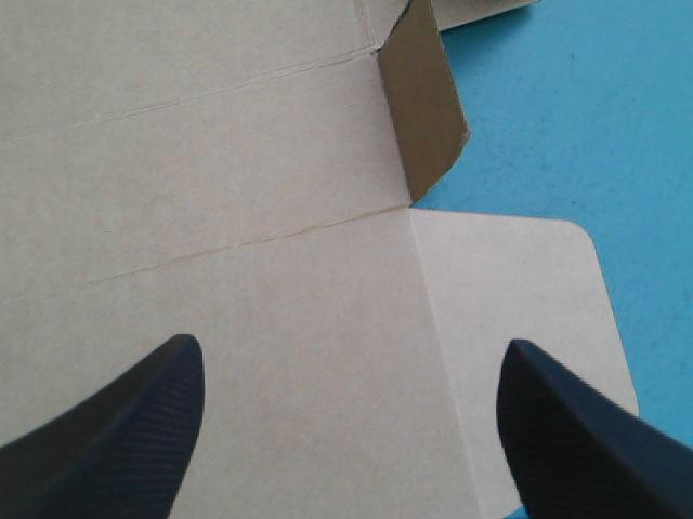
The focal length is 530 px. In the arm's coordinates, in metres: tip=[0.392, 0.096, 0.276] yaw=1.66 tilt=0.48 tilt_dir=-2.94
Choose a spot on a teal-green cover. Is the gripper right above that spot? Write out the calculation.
Teal-green cover: at (563, 108)
Where the gripper would land: (364, 328)
Offset right in the image ≈ 0.116 m
Offset up in the image ≈ 0.133 m
Image right, in the arm's axes = (cos(yaw), sin(yaw)) = (cos(1.66), sin(1.66)) = (-0.089, 0.996)
Image up, in the arm's axes = (-sin(yaw), cos(yaw)) = (-0.996, -0.089)
Move = offset right × image right + offset up × image up = 0.116 × (-0.089, 0.996) + 0.133 × (-0.996, -0.089) = (-0.143, 0.104) m
Goal = tip + move = (0.392, 0.096) + (-0.143, 0.104) = (0.249, 0.200) m
Length of the move = √((-0.143)² + 0.104²) = 0.177 m
Lined up (within 0.02 m)? 0.177 ≥ 0.02, so no
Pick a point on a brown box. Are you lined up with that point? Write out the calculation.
Brown box: at (216, 216)
Where the gripper would land: (364, 328)
Offset right in the image ≈ -0.093 m
Offset up in the image ≈ 0.066 m
Image right, in the arm's axes = (cos(yaw), sin(yaw)) = (cos(1.66), sin(1.66)) = (-0.089, 0.996)
Image up, in the arm's axes = (-sin(yaw), cos(yaw)) = (-0.996, -0.089)
Move = offset right × image right + offset up × image up = -0.093 × (-0.089, 0.996) + 0.066 × (-0.996, -0.089) = (-0.057, -0.099) m
Goal = tip + move = (0.392, 0.096) + (-0.057, -0.099) = (0.335, -0.003) m
Length of the move = √((-0.057)² + (-0.099)²) = 0.114 m
Lined up (within 0.02 m)? 0.114 ≥ 0.02, so no
